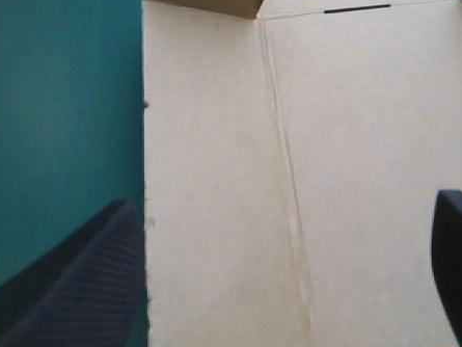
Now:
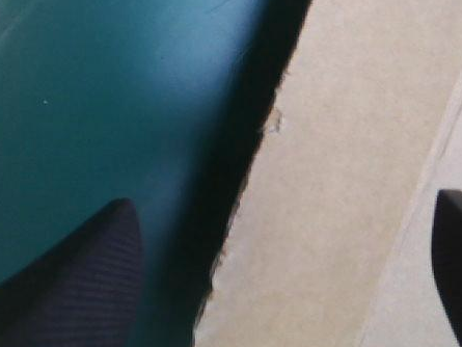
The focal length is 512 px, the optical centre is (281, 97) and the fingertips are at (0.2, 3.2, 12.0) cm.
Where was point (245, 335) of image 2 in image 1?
out of view
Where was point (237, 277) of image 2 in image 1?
[166, 311]
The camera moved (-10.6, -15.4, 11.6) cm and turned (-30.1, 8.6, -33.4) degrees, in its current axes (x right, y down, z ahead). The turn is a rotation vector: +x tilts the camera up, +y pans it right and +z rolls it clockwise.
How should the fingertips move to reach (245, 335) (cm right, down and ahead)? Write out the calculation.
In image 1: out of view, so can't triangulate
Depth by eye ≈ 17.7 cm
Right of the camera = (x - centre x) × depth / focal length = (245 - 281) × 17.7 / 512 = -1.2 cm
Down from the camera = (y - centre y) × depth / focal length = (335 - 97) × 17.7 / 512 = 8.2 cm
From the fingertips = (right, down, depth) - fingertips = (-1.2, 8.2, 17.7) - (0.2, 3.2, 12.0) = (-1.4, 5.0, 5.7) cm
Between the fingers? no
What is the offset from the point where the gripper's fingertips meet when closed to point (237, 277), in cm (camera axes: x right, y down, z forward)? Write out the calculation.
In image 1: (166, 311)
Lens distortion: small
With the camera's turn undone = (166, 311) rotated by (30.1, -8.6, 33.4) degrees = (66, -74)
Parallax in y = -74 - 277 = -351 px
Pixels from centre = -74 - 97 = -171 px
Depth = (focal length × move down - pixels from centre × move ahead) / parallax = (512 × (-15.4) - (-171) × 11.6) / (-351) = (-7884.8 - (-1983.6)) / (-351) = -5901.2 / (-351) = 16.8 cm
Right of the camera = (x - centre x) × depth / focal length = (237 - 281) × 16.8 / 512 = -1.4 cm
Down from the camera = (y - centre y) × depth / focal length = (277 - 97) × 16.8 / 512 = 5.9 cm
From the fingertips = (right, down, depth) - fingertips = (-1.4, 5.9, 16.8) - (0.2, 3.2, 12.0) = (-1.6, 2.7, 4.8) cm
Between the fingers? no
